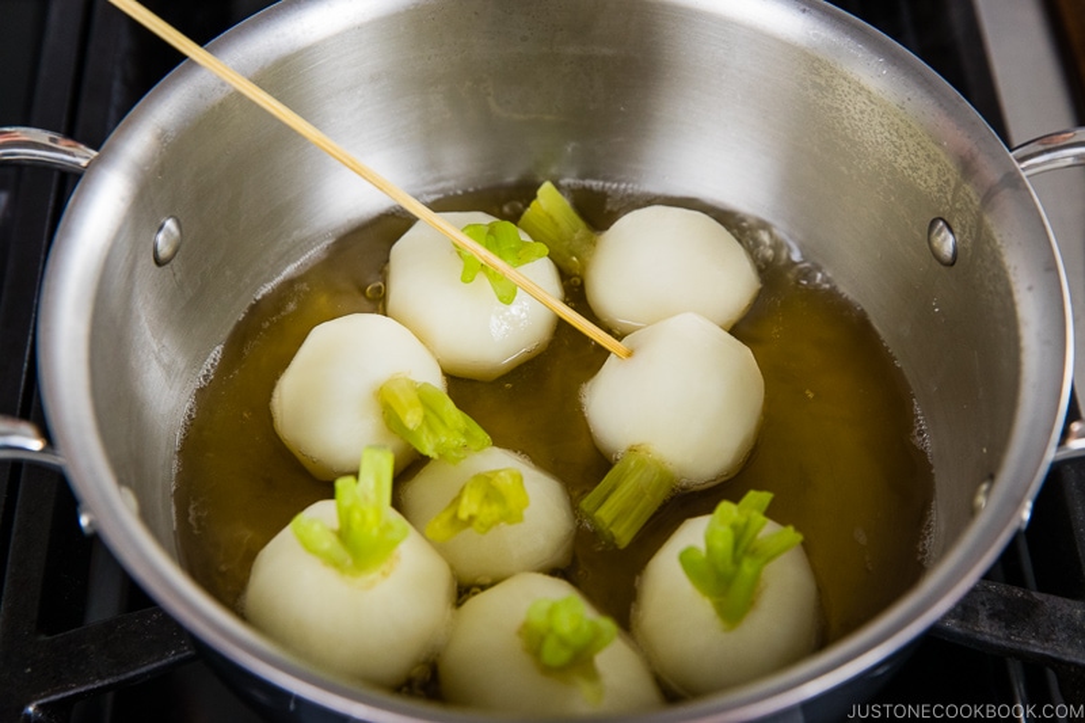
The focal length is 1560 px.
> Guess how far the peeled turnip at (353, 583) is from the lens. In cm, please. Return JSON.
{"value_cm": 44.4}
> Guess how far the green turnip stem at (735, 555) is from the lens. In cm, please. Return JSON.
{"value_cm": 44.0}
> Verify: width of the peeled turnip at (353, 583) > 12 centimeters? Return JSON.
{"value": false}
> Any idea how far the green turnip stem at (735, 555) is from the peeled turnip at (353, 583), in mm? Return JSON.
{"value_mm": 109}
